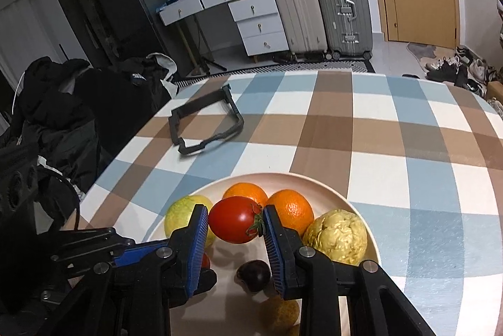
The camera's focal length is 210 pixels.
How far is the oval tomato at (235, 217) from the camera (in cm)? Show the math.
Actual span ≈ 2.8 cm
Edge pixels: (235, 196), (235, 243)
Span in pixels = 243 - 196 = 47 px
Depth = focal length * actual span / span in pixels = 210 * 2.8 / 47 = 12.5 cm
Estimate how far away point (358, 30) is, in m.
1.070
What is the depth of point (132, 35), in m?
1.626
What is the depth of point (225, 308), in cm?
14.0
